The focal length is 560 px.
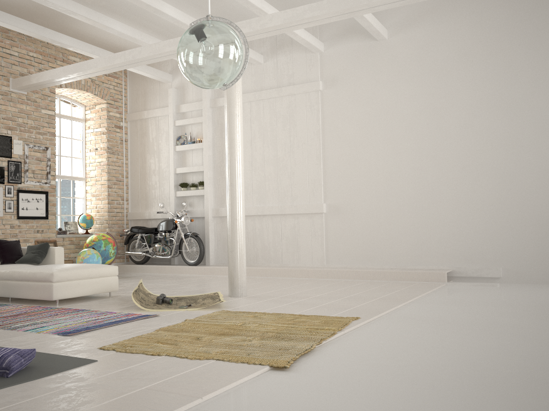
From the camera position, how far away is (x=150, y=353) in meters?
3.87

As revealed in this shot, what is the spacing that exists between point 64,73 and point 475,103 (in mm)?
6641

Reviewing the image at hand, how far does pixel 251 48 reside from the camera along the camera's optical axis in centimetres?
1105

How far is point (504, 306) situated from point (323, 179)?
177 inches

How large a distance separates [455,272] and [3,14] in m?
8.08

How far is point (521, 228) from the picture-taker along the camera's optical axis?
29.3 ft

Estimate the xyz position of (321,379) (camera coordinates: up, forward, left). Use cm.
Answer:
(-102, 334, -27)

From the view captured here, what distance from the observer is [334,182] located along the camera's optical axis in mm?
10233

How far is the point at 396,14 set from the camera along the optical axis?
9.83m

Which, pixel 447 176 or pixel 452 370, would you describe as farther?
pixel 447 176

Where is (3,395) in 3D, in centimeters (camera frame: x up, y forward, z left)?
(-102, 285, 145)

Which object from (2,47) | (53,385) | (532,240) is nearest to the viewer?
(53,385)

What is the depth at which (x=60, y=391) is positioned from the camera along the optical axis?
294cm

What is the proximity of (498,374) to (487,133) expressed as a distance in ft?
20.9

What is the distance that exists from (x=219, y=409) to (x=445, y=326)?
296 cm

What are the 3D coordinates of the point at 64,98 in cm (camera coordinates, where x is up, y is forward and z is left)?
(231, 1154, 449)

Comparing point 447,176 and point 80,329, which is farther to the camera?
point 447,176

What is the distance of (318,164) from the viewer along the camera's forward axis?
34.0 feet

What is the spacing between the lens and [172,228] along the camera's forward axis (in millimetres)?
11191

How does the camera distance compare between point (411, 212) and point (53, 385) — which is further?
point (411, 212)

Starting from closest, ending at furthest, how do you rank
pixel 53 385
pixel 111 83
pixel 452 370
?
pixel 53 385 < pixel 452 370 < pixel 111 83

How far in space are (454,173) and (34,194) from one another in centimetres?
733

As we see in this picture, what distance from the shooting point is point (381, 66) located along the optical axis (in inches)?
390
